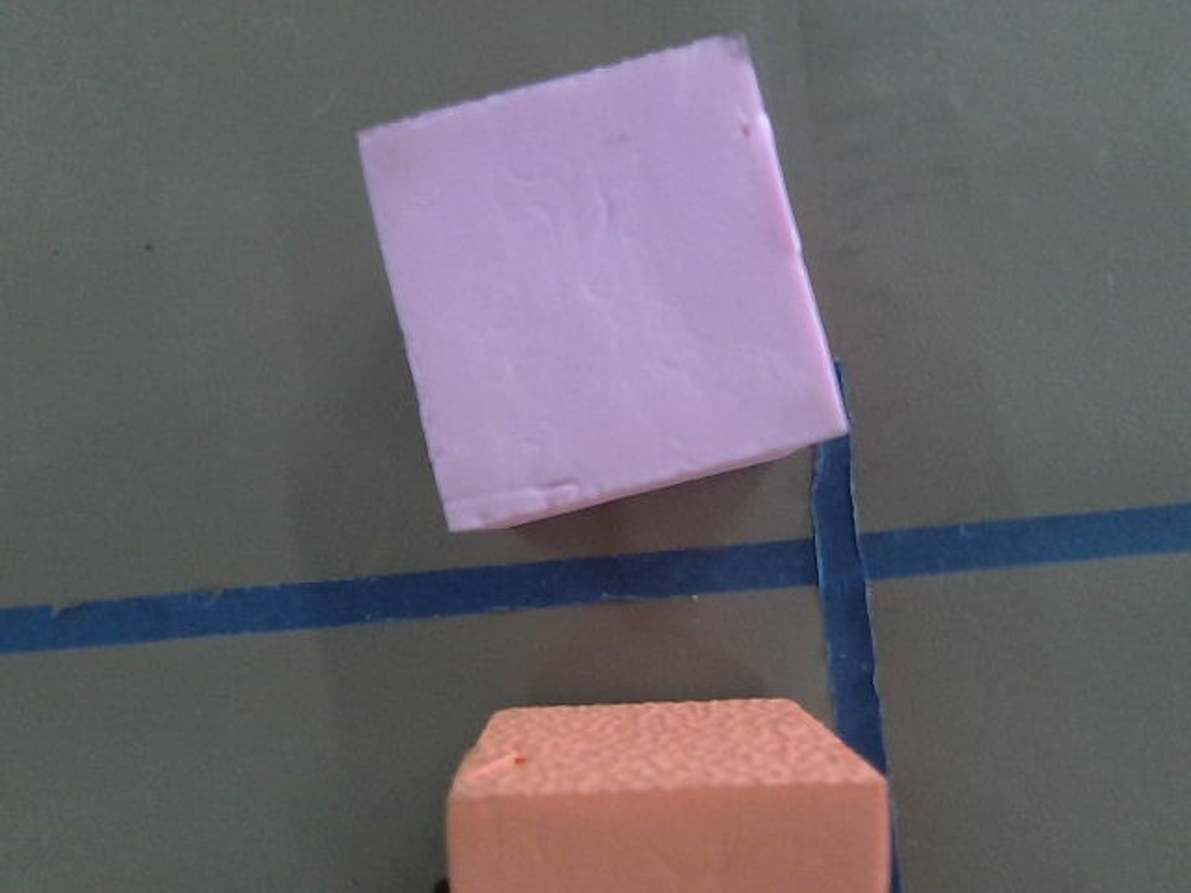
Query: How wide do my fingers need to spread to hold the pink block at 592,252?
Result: 6.1 centimeters.
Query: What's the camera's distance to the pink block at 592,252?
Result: 13.1 centimeters.
